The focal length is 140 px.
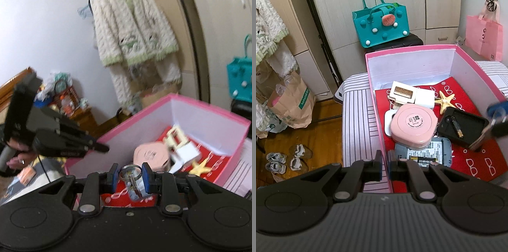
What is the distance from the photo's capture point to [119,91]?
101.3 cm

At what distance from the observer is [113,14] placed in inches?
27.80

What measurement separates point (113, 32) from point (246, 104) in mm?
866

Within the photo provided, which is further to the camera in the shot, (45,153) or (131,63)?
(131,63)

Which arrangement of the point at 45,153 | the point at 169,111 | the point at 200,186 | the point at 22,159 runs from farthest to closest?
1. the point at 169,111
2. the point at 22,159
3. the point at 45,153
4. the point at 200,186

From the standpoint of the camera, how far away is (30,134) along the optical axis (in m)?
0.171

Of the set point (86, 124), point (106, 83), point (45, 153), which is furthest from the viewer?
point (106, 83)

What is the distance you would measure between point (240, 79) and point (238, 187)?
60.6 centimetres

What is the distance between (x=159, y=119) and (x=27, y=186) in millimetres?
897

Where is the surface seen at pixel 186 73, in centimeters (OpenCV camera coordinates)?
(50.6, -44.6, 109.4)

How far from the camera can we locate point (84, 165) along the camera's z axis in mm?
270

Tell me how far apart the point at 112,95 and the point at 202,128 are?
1.417 meters

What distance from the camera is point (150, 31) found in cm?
84.7

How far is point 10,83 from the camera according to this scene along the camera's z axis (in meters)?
0.956

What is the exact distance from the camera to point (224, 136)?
0.246 m

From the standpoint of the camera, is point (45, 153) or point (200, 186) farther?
point (45, 153)

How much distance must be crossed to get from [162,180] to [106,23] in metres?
0.925

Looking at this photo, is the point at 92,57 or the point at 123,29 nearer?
the point at 123,29

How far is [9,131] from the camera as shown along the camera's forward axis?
0.505 feet

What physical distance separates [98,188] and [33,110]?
20.6 cm

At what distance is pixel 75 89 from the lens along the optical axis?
1.383 metres

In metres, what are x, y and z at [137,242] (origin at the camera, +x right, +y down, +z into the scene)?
(0.004, 0.039, 0.037)

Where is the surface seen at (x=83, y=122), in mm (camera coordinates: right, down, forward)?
(-352, -33, 1158)
